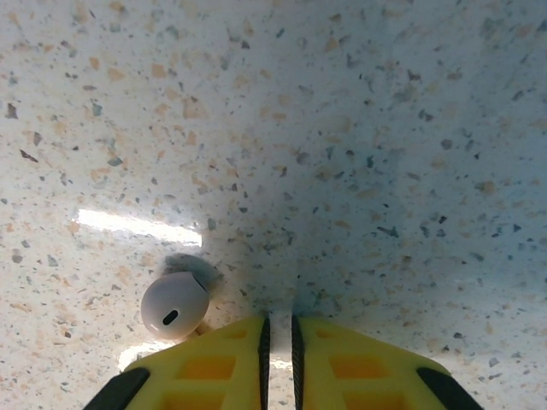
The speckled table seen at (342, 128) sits 7.0 centimeters from the camera.
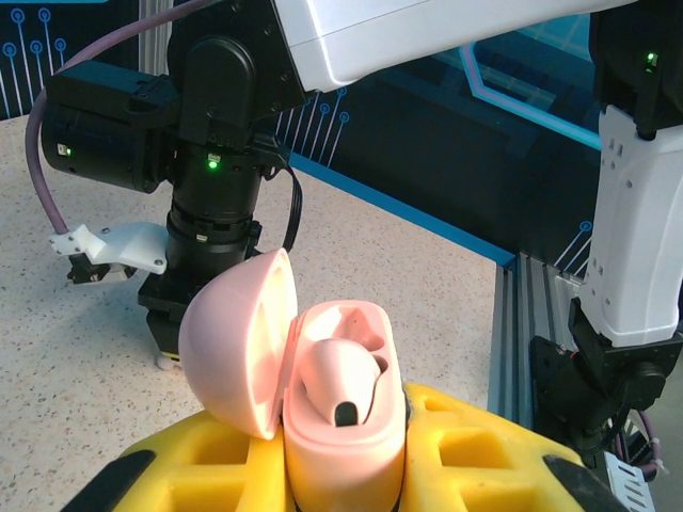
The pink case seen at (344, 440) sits 6.1 centimeters from the camera.
